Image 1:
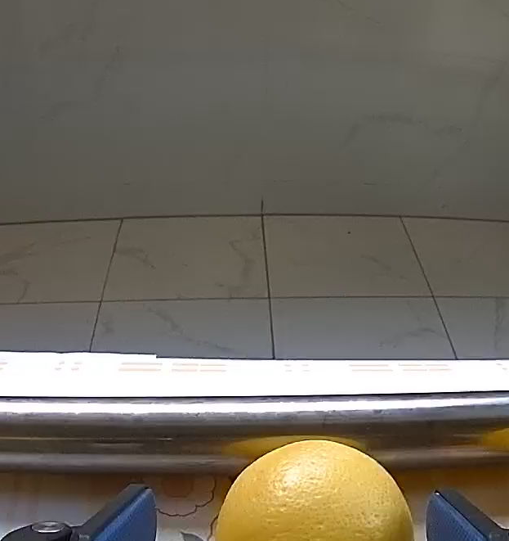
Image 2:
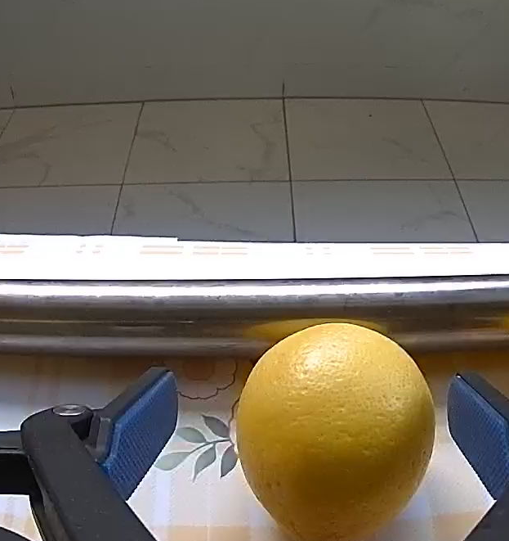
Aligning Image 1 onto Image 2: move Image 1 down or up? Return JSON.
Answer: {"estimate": "up"}
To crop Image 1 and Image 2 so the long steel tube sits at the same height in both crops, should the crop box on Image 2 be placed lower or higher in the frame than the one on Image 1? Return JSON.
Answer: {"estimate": "higher"}
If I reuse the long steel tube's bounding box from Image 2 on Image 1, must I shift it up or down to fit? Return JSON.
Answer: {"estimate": "down"}
